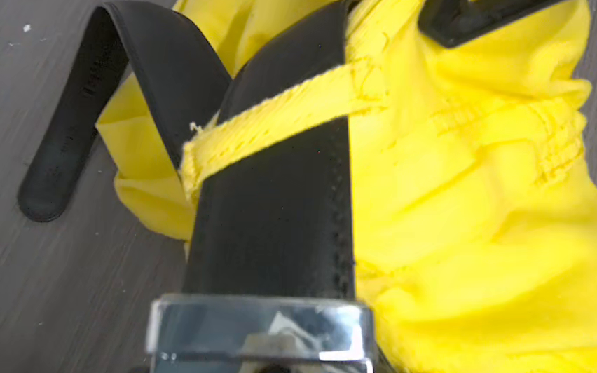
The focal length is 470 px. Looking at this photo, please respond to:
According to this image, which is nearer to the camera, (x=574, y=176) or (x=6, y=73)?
(x=574, y=176)

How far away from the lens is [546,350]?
0.564ft

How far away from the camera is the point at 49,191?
331 mm

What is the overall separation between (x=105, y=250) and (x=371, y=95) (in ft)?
0.850

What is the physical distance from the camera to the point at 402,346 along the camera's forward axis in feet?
0.533

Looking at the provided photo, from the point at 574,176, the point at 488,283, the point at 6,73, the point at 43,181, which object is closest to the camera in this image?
the point at 488,283

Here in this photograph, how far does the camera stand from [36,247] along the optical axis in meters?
0.329

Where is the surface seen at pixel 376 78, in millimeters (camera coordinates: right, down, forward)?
(20, -27, 125)

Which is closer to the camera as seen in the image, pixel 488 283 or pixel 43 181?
pixel 488 283

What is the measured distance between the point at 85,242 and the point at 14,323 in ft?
0.227

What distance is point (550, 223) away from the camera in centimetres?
19.1

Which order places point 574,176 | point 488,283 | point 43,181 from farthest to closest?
point 43,181 > point 574,176 > point 488,283

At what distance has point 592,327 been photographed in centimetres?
17.8

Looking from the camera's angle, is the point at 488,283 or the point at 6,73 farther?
the point at 6,73

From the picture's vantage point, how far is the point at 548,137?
0.191 m

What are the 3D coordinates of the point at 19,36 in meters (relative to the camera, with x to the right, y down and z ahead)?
(-0.256, -0.128, 0.393)

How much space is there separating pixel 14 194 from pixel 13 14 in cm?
17.3

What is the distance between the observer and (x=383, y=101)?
128 millimetres

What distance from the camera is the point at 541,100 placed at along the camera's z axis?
19.0cm

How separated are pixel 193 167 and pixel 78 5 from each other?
1.188ft

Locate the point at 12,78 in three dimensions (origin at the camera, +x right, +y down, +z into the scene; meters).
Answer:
(-0.252, -0.089, 0.381)

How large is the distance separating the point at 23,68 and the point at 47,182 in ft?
0.396

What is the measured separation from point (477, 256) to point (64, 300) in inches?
10.54
